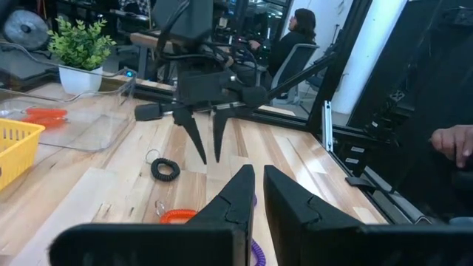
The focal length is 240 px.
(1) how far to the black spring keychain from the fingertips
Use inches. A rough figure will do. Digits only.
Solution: 11
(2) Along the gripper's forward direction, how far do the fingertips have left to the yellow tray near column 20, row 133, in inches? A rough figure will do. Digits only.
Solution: 8
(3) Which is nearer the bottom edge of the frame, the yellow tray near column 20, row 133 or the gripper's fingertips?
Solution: The gripper's fingertips
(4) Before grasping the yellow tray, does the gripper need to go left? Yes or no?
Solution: Yes
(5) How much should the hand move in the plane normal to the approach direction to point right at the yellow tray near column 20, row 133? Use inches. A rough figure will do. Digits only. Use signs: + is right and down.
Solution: (-12, 2)
